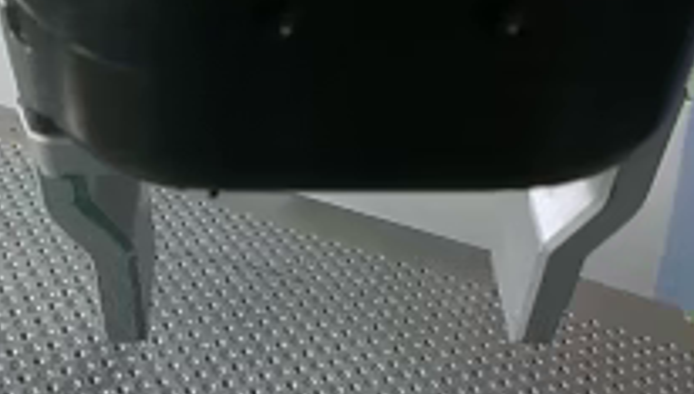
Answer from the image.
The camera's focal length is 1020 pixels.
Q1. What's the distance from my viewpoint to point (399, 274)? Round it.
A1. Roughly 85 centimetres

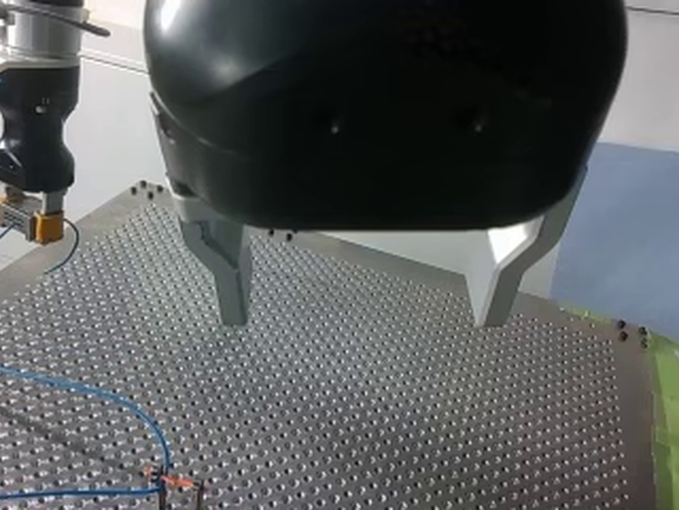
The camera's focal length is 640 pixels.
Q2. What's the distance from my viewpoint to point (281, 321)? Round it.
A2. Roughly 81 centimetres

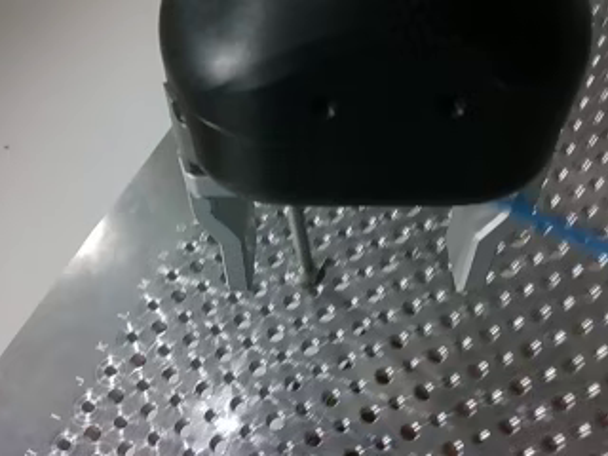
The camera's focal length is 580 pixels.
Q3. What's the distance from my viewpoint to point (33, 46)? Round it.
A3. Roughly 154 centimetres

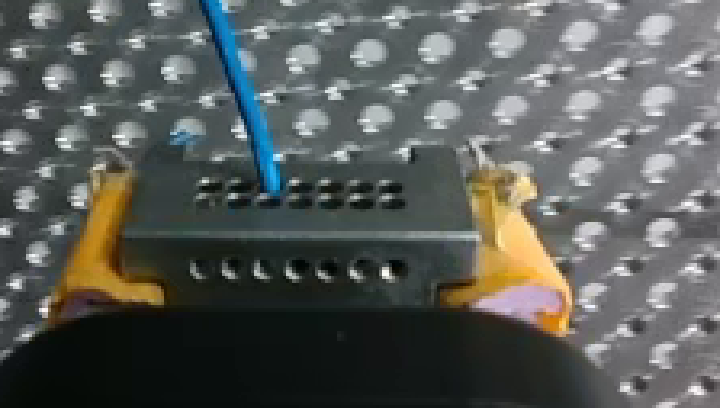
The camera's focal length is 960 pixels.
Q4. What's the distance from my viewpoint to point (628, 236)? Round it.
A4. Roughly 29 centimetres

